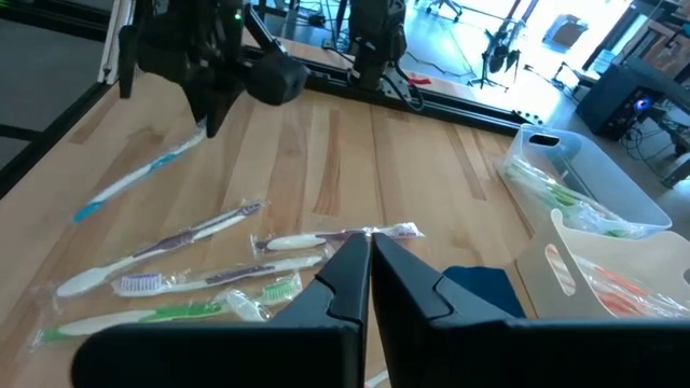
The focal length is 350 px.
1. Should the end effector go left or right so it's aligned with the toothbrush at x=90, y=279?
left
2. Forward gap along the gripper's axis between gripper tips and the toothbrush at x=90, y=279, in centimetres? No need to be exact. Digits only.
14
